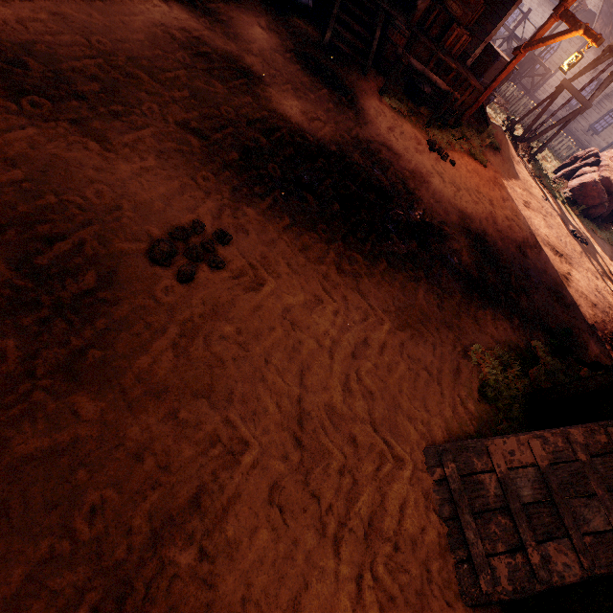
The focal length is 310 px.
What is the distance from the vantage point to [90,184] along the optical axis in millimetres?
2447

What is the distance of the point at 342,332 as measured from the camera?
3018 millimetres

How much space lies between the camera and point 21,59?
2.70 m

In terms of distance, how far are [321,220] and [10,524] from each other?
346 cm

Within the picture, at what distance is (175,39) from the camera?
409 cm

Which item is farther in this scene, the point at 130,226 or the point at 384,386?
the point at 384,386

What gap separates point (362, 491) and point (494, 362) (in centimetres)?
267

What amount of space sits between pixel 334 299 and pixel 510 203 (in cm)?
798

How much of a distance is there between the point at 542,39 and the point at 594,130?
86.3 ft

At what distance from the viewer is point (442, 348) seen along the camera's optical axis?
3.70 meters

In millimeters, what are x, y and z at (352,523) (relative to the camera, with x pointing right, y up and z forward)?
(327, -1525, 2154)

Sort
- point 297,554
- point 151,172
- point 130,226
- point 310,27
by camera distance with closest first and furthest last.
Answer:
point 297,554 < point 130,226 < point 151,172 < point 310,27

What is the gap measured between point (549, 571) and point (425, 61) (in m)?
11.0

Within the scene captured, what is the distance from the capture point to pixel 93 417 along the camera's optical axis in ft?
5.70

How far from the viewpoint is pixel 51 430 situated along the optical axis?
1630mm

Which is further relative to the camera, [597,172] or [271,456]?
[597,172]

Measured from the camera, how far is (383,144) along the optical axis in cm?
596

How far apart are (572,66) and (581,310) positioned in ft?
17.5

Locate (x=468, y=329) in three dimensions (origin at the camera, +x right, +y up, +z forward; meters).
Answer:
(2.22, -0.31, 4.20)

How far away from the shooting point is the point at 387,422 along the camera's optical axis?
2758 mm

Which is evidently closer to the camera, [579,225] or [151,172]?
[151,172]

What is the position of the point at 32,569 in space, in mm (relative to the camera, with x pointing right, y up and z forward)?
(-1231, -1179, 1375)

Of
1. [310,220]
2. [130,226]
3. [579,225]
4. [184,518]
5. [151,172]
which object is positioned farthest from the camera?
[579,225]
